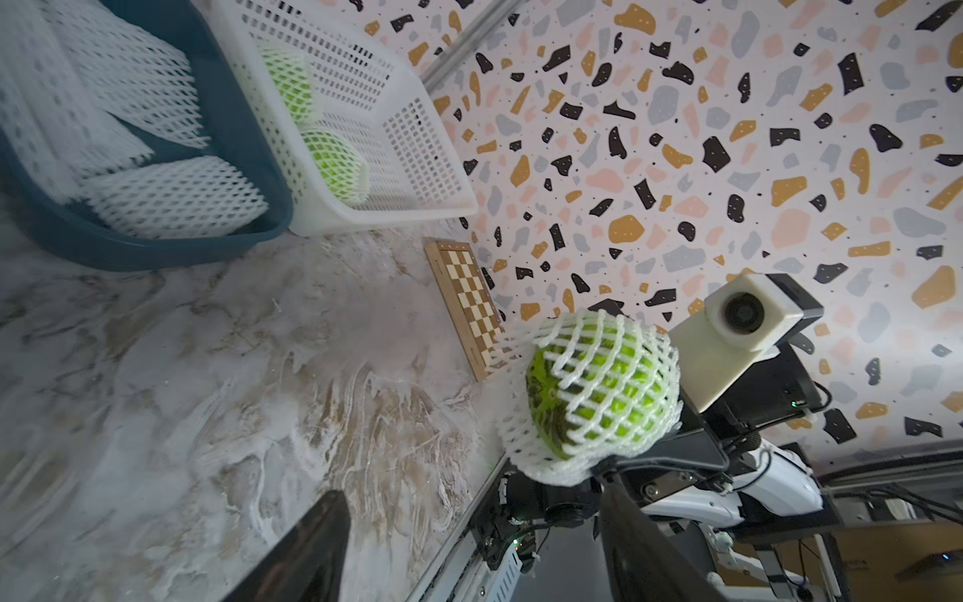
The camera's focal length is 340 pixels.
Operator: What's the left-right separation from the fingertips to the dark blue tub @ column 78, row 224?
Robot: 8.7in left.
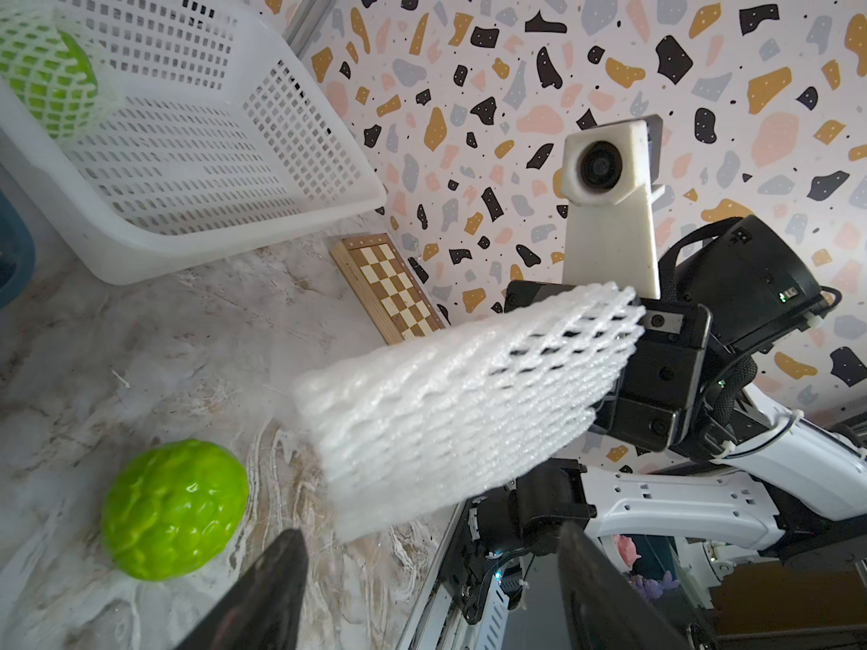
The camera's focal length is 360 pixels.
Operator: What's the left-right separation from the fingertips to the green custard apple @ column 178, row 497?
Robot: 5.6in left.
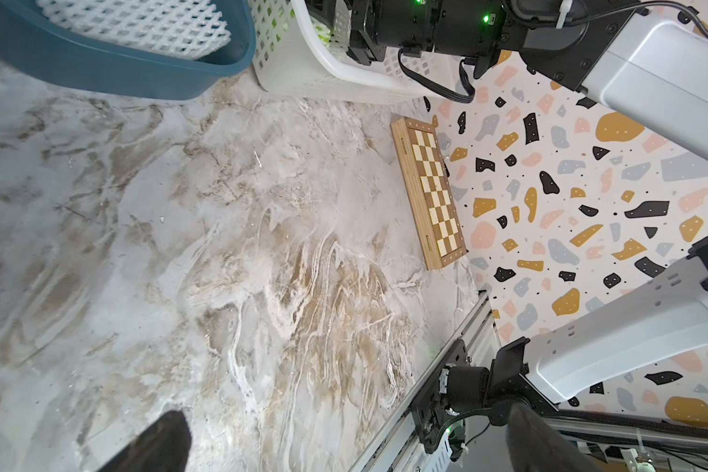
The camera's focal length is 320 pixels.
Operator: What's the left-right separation from the fingertips to the teal basket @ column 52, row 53?
Robot: 6.1in left.
